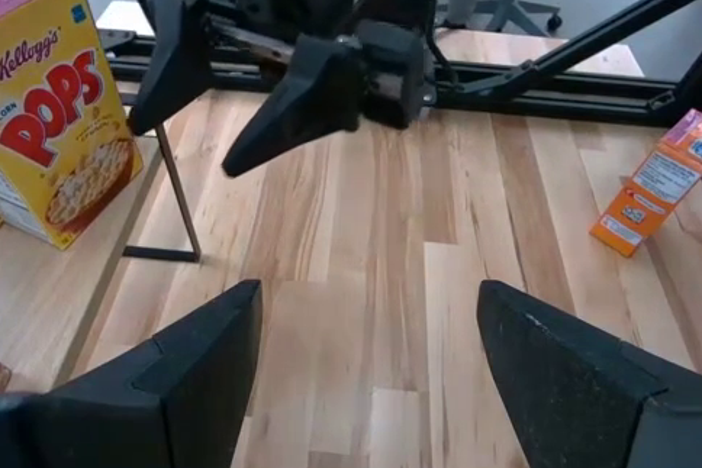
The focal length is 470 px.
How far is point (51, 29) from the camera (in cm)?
20.4
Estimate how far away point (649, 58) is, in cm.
65.1
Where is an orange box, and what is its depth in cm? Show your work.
Pixel: (689, 149)
Edges: (644, 162), (682, 197)
Size in the image = sqrt((682 - 644)^2 + (197 - 162)^2) = 52 px
Physical size: about 4.1 cm
Distance = focal length * physical size / size in the image = 470 * 4.1 / 52 = 37.1 cm
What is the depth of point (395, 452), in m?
0.335
